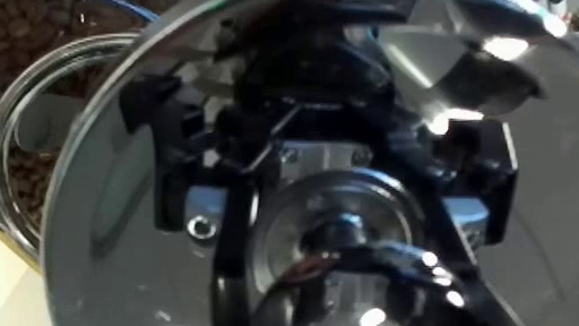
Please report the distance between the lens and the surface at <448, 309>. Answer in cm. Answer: Roughly 16.2 centimetres from the viewpoint.
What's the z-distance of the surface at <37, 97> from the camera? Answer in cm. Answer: Roughly 34.9 centimetres.
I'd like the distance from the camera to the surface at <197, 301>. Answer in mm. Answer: Somewhere near 211 millimetres.
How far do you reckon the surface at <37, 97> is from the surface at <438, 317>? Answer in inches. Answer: Straight line: 9.4 inches.
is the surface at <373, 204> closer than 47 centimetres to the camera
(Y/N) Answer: Y
